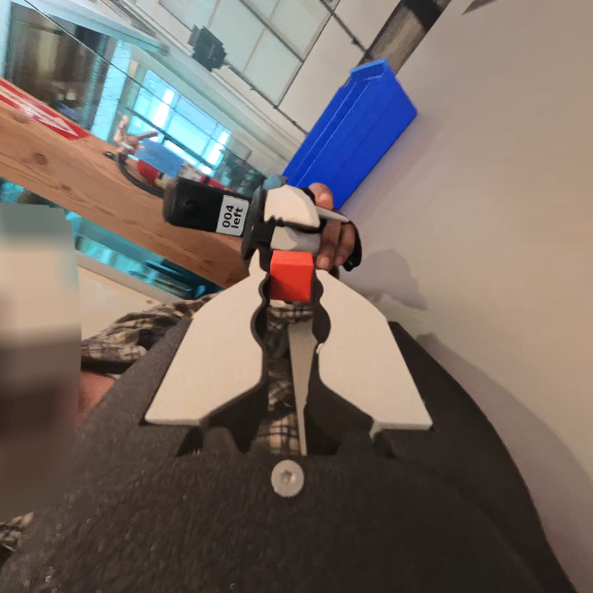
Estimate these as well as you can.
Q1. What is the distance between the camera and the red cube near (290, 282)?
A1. Around 13.1cm

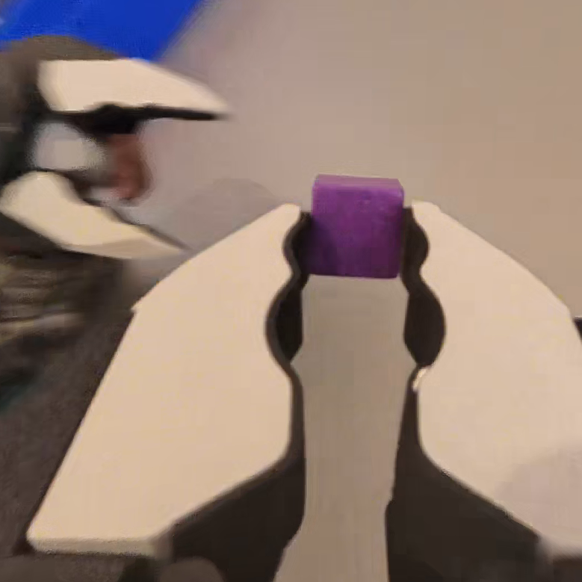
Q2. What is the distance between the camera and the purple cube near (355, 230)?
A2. Around 13.6cm

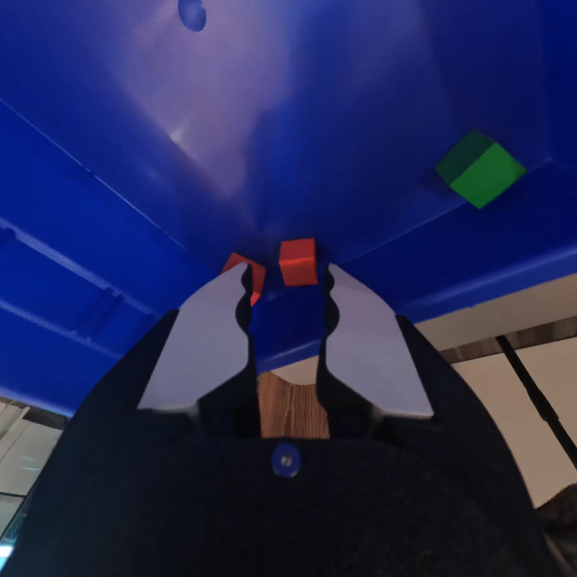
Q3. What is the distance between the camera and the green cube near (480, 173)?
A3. Around 10.1cm

